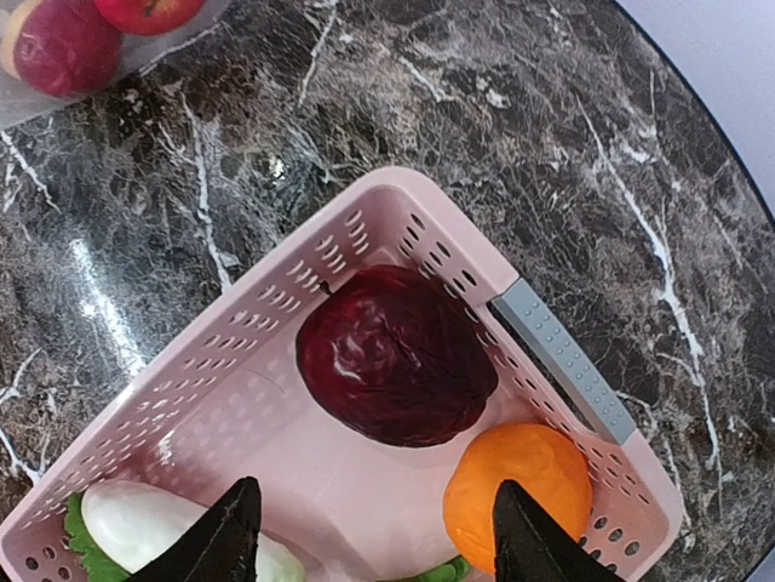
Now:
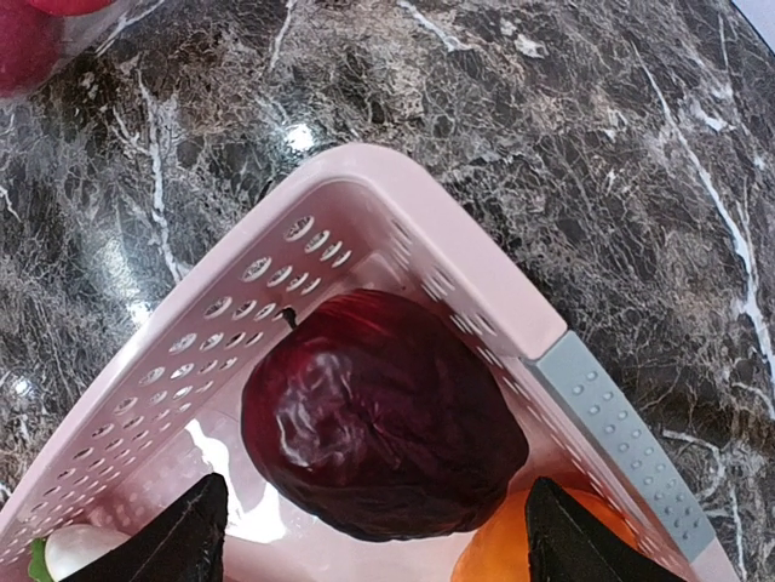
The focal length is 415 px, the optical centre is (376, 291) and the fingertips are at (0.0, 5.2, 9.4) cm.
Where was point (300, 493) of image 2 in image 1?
[346, 399]
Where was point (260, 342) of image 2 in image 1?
[297, 309]
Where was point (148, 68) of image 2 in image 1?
[191, 92]
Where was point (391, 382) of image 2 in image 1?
[411, 316]
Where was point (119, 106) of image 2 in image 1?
[164, 121]
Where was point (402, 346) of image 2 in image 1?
[416, 295]
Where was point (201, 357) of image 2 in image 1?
[265, 310]
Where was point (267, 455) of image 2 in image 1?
[322, 373]
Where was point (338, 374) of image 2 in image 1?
[377, 310]
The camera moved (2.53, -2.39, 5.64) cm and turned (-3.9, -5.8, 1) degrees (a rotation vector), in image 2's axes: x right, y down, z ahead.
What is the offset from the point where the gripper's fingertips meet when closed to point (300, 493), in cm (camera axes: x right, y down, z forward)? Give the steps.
In image 1: (346, 399)
Lens distortion: too large to triangulate
Estimated depth ≈ 10.2 cm
Right of the camera ≈ -2.0 cm
Down from the camera ≈ 5.5 cm
From the fingertips = (right, down, depth) − fingertips = (-2.0, 5.5, 10.2) − (0.0, 5.2, 9.4) = (-2.0, 0.3, 0.8) cm
If I closed now, would that point be between the fingertips? maybe
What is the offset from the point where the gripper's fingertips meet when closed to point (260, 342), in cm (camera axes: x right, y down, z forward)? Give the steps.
In image 1: (297, 309)
Lens distortion: small
With the camera's turn undone = (297, 309) rotated by (3.9, 5.8, -1) degrees = (340, 282)
Disparity in x = 340 − 260 = 80 px
Pixels from centre = 340 − 376 = -36 px
Depth = (focal length × move right − pixels from centre × move ahead) ÷ disparity = (415 × 2.53 − (-36) × 5.64) ÷ 80 = (1049.95 − (-203.04)) ÷ 80 = 1252.99 ÷ 80 = 15.7 cm
Right of the camera ≈ -4.5 cm
Down from the camera ≈ 2.0 cm
From the fingertips = (right, down, depth) − fingertips = (-4.5, 2.0, 15.7) − (0.0, 5.2, 9.4) = (-4.5, -3.2, 6.3) cm
If I closed now, would that point be between the fingertips? no
